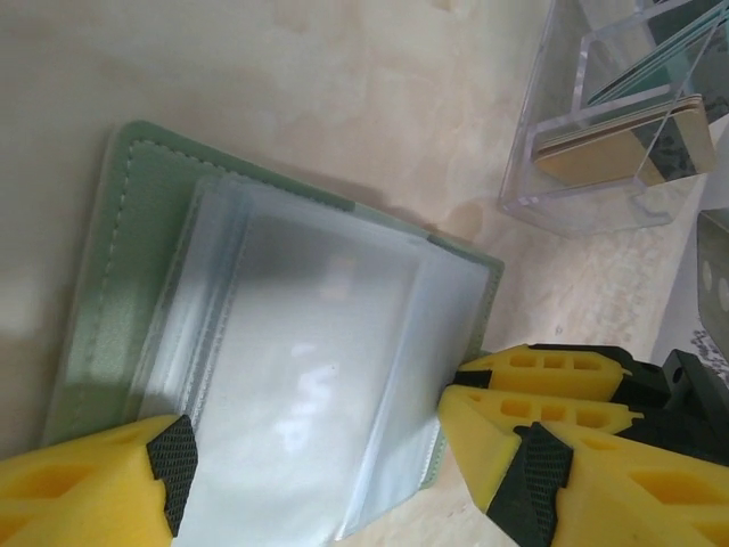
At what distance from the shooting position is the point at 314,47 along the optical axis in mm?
102

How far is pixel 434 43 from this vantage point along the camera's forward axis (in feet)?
0.431

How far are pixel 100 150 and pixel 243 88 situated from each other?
3.1 cm

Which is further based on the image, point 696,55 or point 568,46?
point 568,46

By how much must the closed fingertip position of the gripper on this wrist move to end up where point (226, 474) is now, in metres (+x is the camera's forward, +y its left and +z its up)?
(0.011, 0.032, -0.012)

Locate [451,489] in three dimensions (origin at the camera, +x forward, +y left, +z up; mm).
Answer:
(228, -49, -109)

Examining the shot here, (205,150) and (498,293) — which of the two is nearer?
(205,150)

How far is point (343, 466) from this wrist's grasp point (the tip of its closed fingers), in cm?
4.9

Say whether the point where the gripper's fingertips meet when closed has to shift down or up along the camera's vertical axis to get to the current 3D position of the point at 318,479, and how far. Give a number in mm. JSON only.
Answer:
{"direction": "down", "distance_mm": 24}

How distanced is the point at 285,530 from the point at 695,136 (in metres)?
0.202

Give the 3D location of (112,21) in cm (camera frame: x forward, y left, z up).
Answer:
(7.3, 4.0, 4.2)

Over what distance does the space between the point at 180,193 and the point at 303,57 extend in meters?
0.043

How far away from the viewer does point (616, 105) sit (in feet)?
0.525

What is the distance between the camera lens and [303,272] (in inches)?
4.32

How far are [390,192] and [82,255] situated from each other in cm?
8.4

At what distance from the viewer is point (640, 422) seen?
135mm

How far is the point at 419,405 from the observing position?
16.4cm

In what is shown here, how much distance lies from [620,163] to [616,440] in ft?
0.453

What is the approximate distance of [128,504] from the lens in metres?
0.069

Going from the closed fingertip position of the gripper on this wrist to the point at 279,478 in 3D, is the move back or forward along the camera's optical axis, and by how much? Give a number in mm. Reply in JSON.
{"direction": "forward", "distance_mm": 24}

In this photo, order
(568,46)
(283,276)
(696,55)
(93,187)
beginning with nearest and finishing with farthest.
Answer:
(93,187) → (283,276) → (696,55) → (568,46)

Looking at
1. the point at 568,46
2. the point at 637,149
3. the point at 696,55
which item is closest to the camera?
the point at 696,55

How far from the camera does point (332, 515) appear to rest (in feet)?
0.455

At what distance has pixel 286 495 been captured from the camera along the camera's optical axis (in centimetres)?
12.2

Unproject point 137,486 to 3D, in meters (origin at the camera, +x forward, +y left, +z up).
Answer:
(0.072, 0.036, -0.034)

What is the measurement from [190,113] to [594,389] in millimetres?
159

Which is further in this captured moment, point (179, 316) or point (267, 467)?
point (267, 467)
